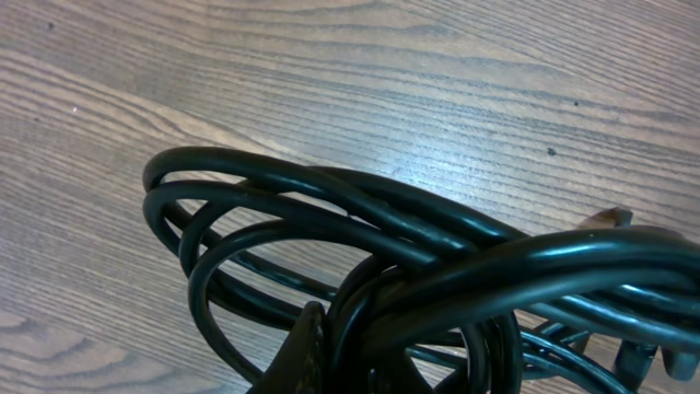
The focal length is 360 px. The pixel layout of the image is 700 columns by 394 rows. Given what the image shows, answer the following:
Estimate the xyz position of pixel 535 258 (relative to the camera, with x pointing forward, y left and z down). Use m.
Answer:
(0.071, -0.037, 0.012)

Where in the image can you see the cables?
(439, 236)

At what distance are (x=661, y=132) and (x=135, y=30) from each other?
381 millimetres

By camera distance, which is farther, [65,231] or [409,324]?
[65,231]

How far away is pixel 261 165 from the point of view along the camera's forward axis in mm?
87

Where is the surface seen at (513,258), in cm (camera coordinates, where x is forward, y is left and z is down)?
(7.2, -3.3, 1.2)

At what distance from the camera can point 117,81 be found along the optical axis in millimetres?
241

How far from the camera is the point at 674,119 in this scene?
25.7cm

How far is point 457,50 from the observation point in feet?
0.828

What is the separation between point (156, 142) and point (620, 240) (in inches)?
10.04

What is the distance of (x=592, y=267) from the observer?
2.76 inches

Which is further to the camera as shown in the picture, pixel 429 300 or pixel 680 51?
pixel 680 51

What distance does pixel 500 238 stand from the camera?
0.077 m

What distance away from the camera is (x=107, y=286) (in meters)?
0.233

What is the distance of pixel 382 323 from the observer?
0.259ft

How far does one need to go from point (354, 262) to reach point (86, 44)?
0.774ft

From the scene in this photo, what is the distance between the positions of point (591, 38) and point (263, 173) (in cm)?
28.4

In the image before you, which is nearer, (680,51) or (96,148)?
(96,148)
